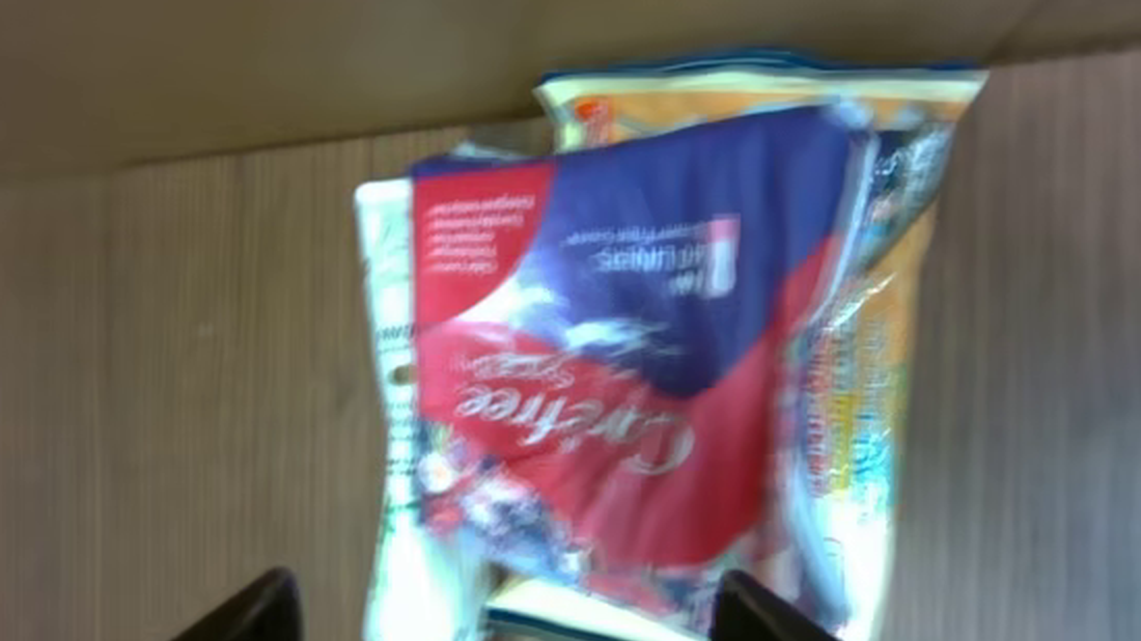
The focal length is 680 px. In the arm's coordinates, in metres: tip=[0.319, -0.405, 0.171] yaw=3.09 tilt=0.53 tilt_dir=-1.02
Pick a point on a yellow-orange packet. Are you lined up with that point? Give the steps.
Yellow-orange packet: pixel (864, 405)
Where the gripper would land: (617, 482)
Offset right in the picture ≈ 0.071 m
Offset up in the picture ≈ 0.021 m
Picture right, in the arm's axes = (cos(yaw), sin(yaw)) = (cos(3.09), sin(3.09)) = (-0.999, 0.052)
Picture up, in the arm's axes = (-sin(yaw), cos(yaw)) = (-0.052, -0.999)
Move = offset right * picture right + offset up * picture up = 0.071 * (-0.999, 0.052) + 0.021 * (-0.052, -0.999) = (-0.072, -0.017) m
Target = tip + move = (0.319, -0.405) + (-0.072, -0.017) = (0.247, -0.422) m
Distance to move = sqrt((-0.072)^2 + (-0.017)^2) = 0.074 m
Lined up (within 0.02 m)? 0.074 >= 0.02, so no
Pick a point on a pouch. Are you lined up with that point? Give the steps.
Pouch: pixel (644, 405)
Where the gripper would land: (617, 482)
Offset right in the picture ≈ 0.008 m
Offset up in the picture ≈ 0.022 m
Picture right, in the arm's axes = (cos(yaw), sin(yaw)) = (cos(3.09), sin(3.09)) = (-0.999, 0.052)
Picture up, in the arm's axes = (-sin(yaw), cos(yaw)) = (-0.052, -0.999)
Move = offset right * picture right + offset up * picture up = 0.008 * (-0.999, 0.052) + 0.022 * (-0.052, -0.999) = (-0.009, -0.022) m
Target = tip + move = (0.319, -0.405) + (-0.009, -0.022) = (0.310, -0.427) m
Distance to move = sqrt((-0.009)^2 + (-0.022)^2) = 0.024 m
Lined up (within 0.02 m)? 0.024 >= 0.02, so no
